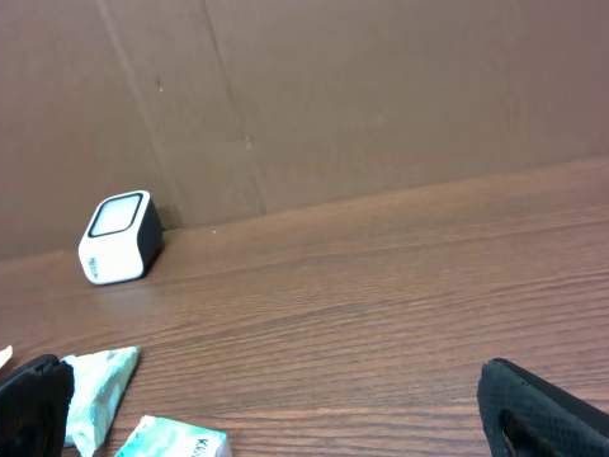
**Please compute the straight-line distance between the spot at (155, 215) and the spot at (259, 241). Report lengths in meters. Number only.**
0.18

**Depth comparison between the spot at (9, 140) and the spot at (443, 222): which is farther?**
spot at (9, 140)

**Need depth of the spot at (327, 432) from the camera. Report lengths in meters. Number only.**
0.29

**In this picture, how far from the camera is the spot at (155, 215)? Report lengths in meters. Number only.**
0.62

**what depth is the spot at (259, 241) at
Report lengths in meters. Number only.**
0.57

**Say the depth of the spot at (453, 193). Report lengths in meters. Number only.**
0.57

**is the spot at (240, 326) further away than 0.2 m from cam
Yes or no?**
yes

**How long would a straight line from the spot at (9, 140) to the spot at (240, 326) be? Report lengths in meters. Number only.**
0.55

